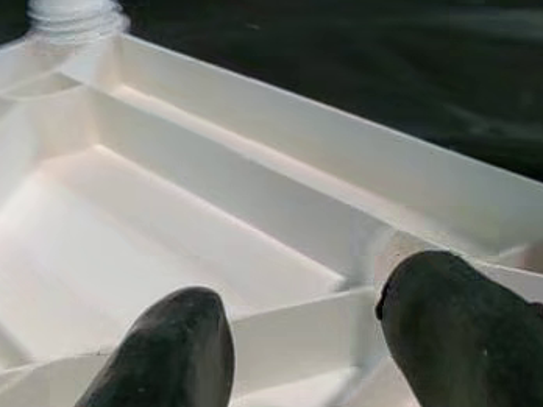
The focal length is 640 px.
Input: The ribbed underside seen at 139,215 vs the surface at 92,401: is the first one farther from the camera? True or false?
Output: true
Input: Give me the depth of the surface at 393,81. Reply in plain English.
Output: The surface at 393,81 sits 312 mm from the camera.
Input: What's the distance to the surface at 450,360 from the camera position? Reply in plain English.
Output: Seen from the camera, the surface at 450,360 lies at a depth of 79 mm.
Input: Measure how far the ribbed underside seen at 139,215 and the surface at 119,364 are from each other. Reply in plain English.
Output: The real-world distance between the ribbed underside seen at 139,215 and the surface at 119,364 is approximately 183 mm.
Input: Find the distance between the surface at 470,375 and the camera. Reply in plain English.
Output: The depth of the surface at 470,375 is 73 mm.
Input: I want to know how far the surface at 526,382 is from the camera. Reply in plain English.
Output: The surface at 526,382 is at a depth of 65 mm.
Input: i need the depth for the surface at 119,364
Reply in plain English.
Output: The z-distance from the camera to the surface at 119,364 is 71 mm.
Input: I'm wondering how far the surface at 470,375 is from the surface at 437,385. Reply in plain English.
Output: Taking depth into account, the surface at 437,385 and the surface at 470,375 are 12 mm apart.
